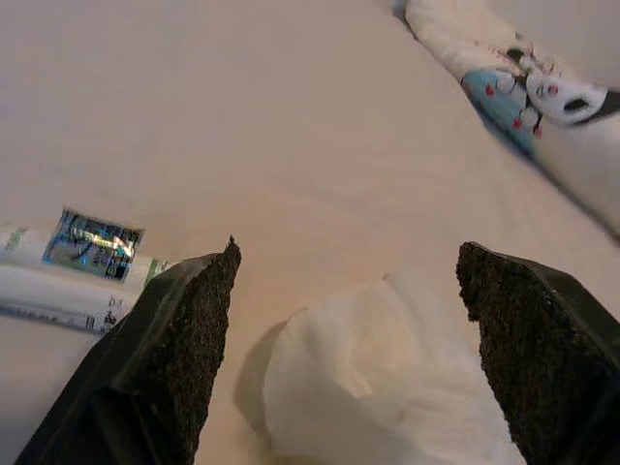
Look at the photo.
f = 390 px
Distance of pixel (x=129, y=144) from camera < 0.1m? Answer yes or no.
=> no
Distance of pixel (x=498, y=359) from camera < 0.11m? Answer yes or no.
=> yes
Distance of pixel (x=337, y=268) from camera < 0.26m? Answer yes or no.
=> yes
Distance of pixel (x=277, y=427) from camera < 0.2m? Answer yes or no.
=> yes
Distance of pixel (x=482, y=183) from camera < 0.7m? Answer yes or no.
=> yes
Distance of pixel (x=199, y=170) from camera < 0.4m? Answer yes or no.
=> yes
